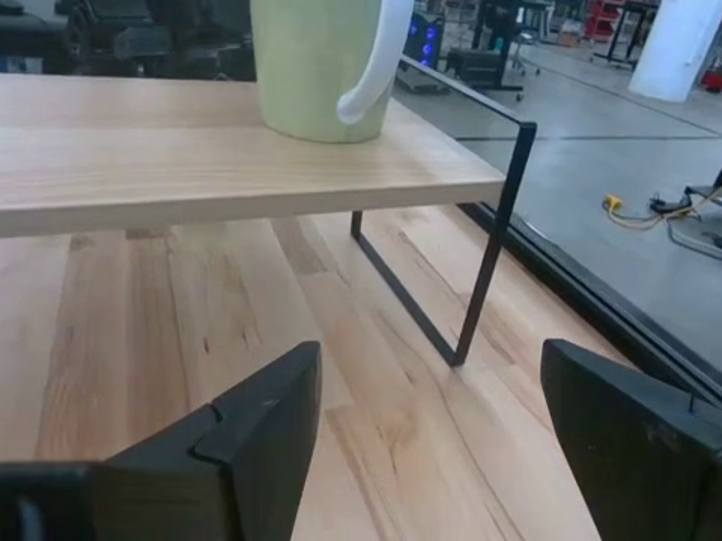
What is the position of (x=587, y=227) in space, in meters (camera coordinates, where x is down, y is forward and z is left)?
(-0.228, 2.548, -1.213)

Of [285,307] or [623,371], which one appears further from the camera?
[285,307]

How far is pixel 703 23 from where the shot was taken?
459.9cm

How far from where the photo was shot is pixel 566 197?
9.355ft

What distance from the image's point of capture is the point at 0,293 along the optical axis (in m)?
0.366

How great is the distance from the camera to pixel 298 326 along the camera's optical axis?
371mm

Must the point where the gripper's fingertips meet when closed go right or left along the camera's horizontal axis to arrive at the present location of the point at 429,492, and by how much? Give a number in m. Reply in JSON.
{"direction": "right", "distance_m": 0.022}

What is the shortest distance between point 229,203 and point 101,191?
1.98 inches

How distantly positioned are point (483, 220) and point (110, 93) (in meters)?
0.377

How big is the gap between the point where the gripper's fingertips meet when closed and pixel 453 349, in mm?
267

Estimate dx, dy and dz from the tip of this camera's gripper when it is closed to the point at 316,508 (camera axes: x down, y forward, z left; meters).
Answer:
(0.104, 0.143, 0.039)

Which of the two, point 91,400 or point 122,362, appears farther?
point 122,362

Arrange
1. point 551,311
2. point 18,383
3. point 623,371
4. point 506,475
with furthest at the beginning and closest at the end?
1. point 551,311
2. point 18,383
3. point 506,475
4. point 623,371

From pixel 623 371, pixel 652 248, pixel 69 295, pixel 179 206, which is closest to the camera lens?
pixel 623 371

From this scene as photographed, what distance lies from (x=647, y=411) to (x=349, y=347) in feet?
0.969

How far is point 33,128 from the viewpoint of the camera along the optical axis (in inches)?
9.91

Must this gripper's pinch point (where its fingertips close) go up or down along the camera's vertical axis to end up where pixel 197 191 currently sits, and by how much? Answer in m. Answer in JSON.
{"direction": "up", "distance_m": 0.053}

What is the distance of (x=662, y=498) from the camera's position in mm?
66

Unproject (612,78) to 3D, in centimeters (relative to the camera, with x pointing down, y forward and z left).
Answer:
(-213.4, 527.9, -281.0)

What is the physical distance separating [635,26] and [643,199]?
3.851 m

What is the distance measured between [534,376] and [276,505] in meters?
0.309

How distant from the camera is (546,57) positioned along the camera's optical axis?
5550 millimetres

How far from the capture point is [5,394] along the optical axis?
293 mm

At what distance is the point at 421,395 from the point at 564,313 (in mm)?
176

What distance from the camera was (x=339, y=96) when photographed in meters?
0.268

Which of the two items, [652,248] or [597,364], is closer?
[597,364]

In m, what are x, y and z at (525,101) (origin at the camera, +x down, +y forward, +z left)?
(-1.609, 4.571, -1.573)
